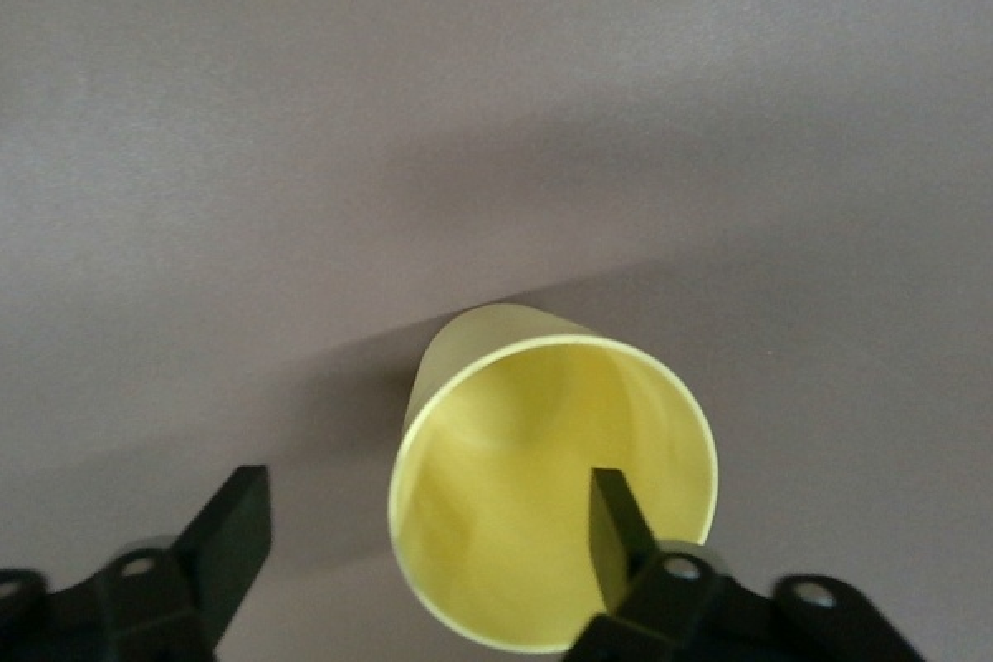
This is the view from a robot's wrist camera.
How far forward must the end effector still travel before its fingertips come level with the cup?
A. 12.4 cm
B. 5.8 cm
B
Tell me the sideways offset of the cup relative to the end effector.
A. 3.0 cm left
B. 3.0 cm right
B
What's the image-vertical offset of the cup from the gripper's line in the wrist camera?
1.3 cm up
